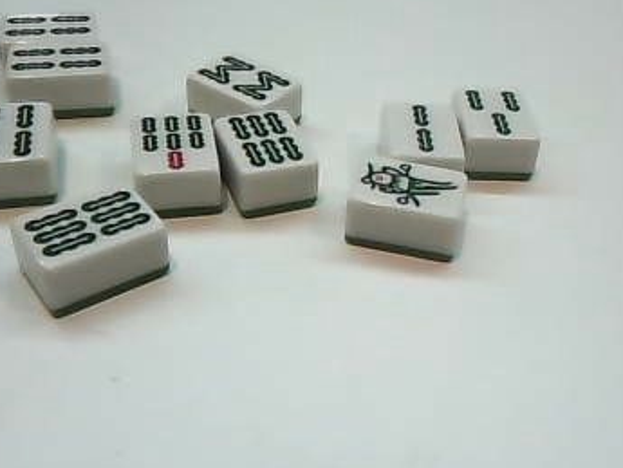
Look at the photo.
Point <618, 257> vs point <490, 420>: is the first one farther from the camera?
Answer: yes
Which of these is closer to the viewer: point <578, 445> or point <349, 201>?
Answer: point <578, 445>
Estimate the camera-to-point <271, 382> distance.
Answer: about 10.3 in
